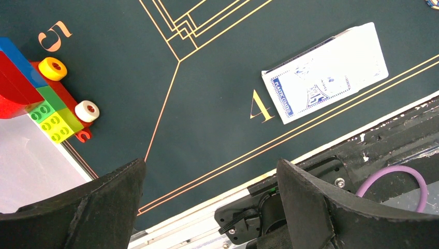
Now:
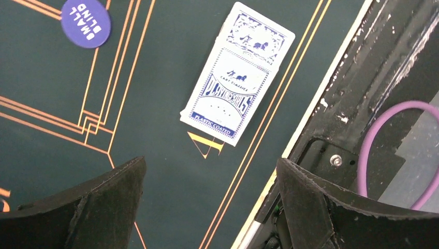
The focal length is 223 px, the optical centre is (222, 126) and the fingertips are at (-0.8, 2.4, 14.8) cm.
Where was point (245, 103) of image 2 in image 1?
[316, 98]
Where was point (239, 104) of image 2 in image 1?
[313, 96]
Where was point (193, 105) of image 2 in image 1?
[281, 72]
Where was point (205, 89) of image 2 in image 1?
[299, 68]
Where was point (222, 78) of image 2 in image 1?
[316, 68]
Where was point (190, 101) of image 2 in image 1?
[280, 69]
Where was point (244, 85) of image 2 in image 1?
[326, 85]
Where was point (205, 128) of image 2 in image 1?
[274, 96]
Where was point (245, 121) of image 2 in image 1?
[306, 111]
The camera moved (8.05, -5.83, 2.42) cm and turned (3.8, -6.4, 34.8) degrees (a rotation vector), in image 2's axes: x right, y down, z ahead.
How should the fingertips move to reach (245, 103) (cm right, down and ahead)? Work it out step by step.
In image 1: (316, 98)
Lens distortion: small
Corrected for the turn = (316, 98) rotated by (-3.8, 6.4, -34.8) degrees = (313, 53)
Parallax in x = 313 - 245 = 68 px
Pixels from centre = 313 - 222 = 91 px
Depth = (focal length × move right - pixels from centre × move ahead) / parallax = (223 × 8.05 - 91 × 2.42) / 68 = (1795.15 - 220.22) / 68 = 1574.93 / 68 = 23.2 cm
Right of the camera = (x - centre x) × depth / focal length = (245 - 222) × 23.2 / 223 = 2.4 cm
Down from the camera = (y - centre y) × depth / focal length = (103 - 126) × 23.2 / 223 = -2.4 cm
From the fingertips = (right, down, depth) - fingertips = (2.4, -2.4, 23.2) - (-0.8, 2.4, 14.8) = (3.2, -4.8, 8.4) cm
Is that point where the fingertips would close? no
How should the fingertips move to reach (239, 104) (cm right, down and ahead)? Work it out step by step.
In image 1: (313, 96)
Lens distortion: small
Corrected for the turn = (313, 96) rotated by (-3.8, 6.4, -34.8) degrees = (310, 54)
Parallax in x = 310 - 239 = 71 px
Pixels from centre = 310 - 222 = 88 px
Depth = (focal length × move right - pixels from centre × move ahead) / parallax = (223 × 8.05 - 88 × 2.42) / 71 = (1795.15 - 212.96) / 71 = 1582.19 / 71 = 22.3 cm
Right of the camera = (x - centre x) × depth / focal length = (239 - 222) × 22.3 / 223 = 1.7 cm
Down from the camera = (y - centre y) × depth / focal length = (104 - 126) × 22.3 / 223 = -2.2 cm
From the fingertips = (right, down, depth) - fingertips = (1.7, -2.2, 22.3) - (-0.8, 2.4, 14.8) = (2.5, -4.6, 7.5) cm
Is that point where the fingertips would close? no
